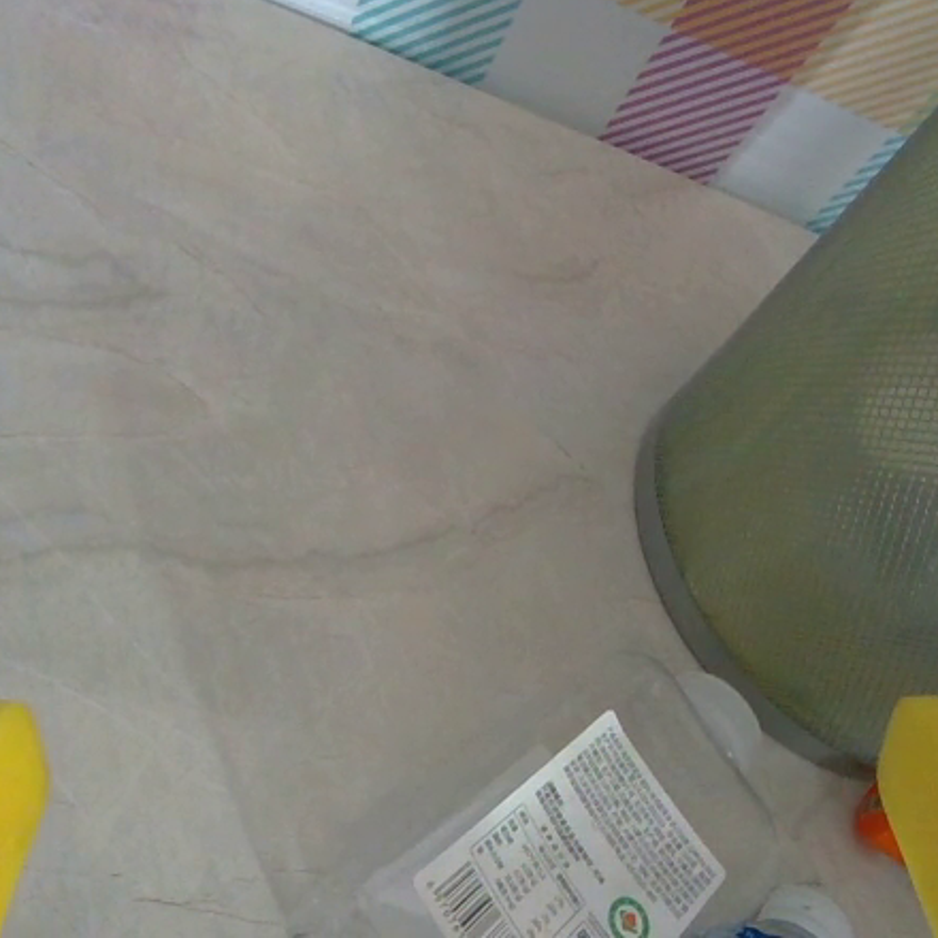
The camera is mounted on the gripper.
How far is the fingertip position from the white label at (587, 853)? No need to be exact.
18 centimetres
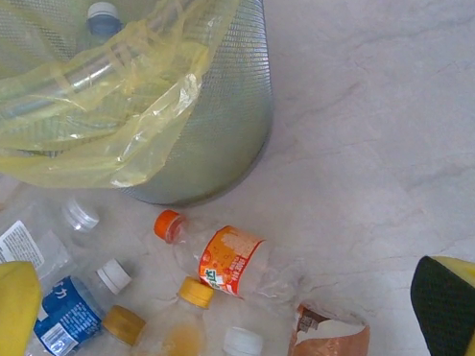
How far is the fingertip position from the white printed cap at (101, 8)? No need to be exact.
37 centimetres
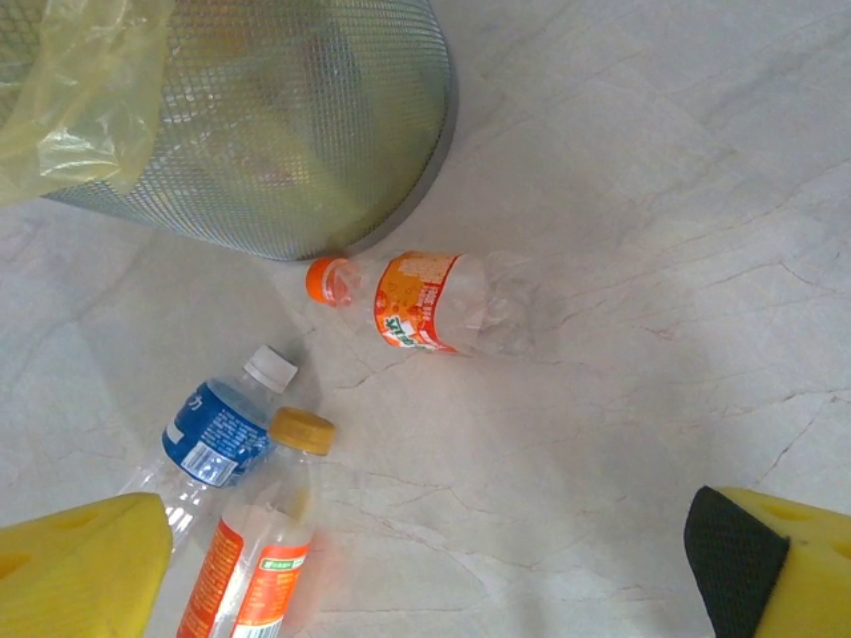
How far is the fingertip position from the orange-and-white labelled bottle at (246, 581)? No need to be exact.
26 centimetres
